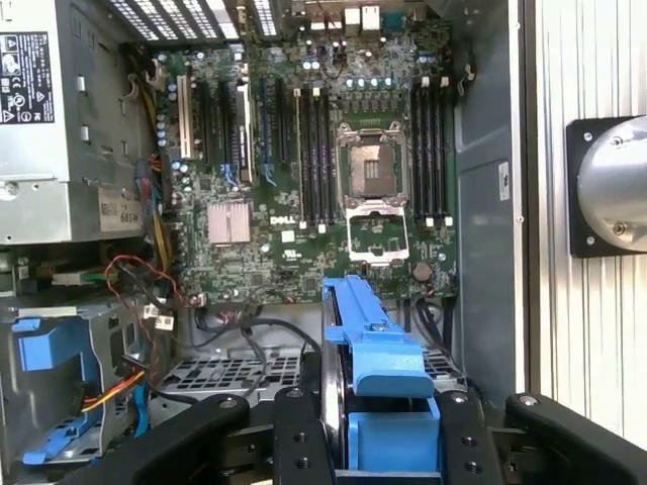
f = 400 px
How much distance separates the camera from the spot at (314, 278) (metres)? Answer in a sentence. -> In camera coordinates, the spot at (314, 278) has a depth of 0.442 m.
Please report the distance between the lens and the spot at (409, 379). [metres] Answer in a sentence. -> The estimated depth of the spot at (409, 379) from the camera is 0.091 m.
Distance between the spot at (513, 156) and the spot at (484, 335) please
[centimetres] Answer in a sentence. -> The distance separating the spot at (513, 156) and the spot at (484, 335) is roughly 17.4 cm.
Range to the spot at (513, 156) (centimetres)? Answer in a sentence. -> The spot at (513, 156) has a depth from the camera of 28.9 cm.
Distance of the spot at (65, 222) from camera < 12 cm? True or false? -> False
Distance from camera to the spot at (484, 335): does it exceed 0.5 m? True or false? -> False
